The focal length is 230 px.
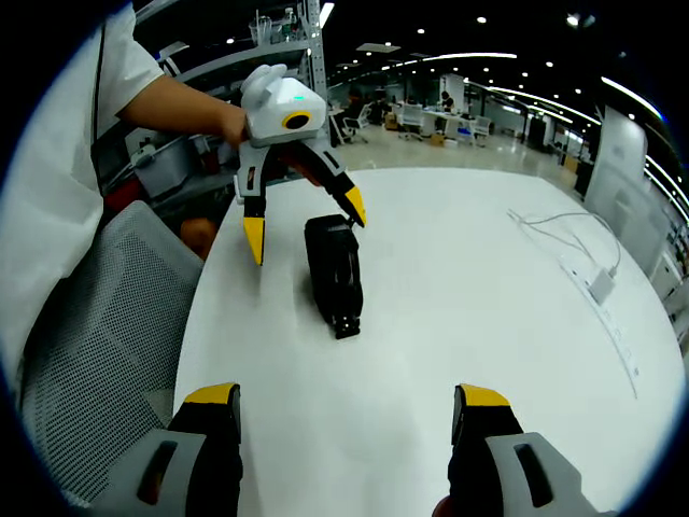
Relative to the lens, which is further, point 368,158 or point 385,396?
point 368,158

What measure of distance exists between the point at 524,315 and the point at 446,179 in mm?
411

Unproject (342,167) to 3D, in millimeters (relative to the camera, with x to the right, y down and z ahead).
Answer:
(-5, -123, 246)

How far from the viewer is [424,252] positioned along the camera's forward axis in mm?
295

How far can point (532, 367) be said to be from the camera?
160 millimetres

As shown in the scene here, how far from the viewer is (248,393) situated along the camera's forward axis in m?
0.171

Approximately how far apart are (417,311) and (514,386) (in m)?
0.130

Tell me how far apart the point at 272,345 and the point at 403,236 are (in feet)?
0.766

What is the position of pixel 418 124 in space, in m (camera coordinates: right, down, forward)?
(1.247, -2.623, 3.270)

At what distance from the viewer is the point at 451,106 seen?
3.489 metres

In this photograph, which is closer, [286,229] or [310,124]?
[310,124]

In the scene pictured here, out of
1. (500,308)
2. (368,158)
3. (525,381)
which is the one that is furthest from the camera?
(368,158)

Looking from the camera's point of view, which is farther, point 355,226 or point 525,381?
point 355,226

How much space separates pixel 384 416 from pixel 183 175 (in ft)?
4.864

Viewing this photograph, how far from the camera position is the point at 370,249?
31.4 cm

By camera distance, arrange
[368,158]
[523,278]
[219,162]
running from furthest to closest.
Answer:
1. [368,158]
2. [219,162]
3. [523,278]

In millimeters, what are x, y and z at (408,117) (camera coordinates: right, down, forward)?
(1077, -2739, 3253)

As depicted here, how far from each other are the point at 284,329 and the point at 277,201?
0.325m

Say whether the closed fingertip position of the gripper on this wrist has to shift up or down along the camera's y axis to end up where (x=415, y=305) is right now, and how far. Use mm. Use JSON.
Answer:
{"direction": "up", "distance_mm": 28}

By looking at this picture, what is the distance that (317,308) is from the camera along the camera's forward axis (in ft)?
0.809

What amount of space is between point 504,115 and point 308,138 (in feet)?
19.338

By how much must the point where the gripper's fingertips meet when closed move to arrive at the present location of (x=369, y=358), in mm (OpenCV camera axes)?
(16, 15, 69)

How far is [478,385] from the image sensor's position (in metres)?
0.162

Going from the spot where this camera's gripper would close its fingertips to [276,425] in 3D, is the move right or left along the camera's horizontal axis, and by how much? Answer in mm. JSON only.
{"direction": "left", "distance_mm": 62}

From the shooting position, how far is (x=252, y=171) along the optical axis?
213 mm

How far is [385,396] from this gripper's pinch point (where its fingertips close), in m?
0.063

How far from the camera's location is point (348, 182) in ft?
0.820
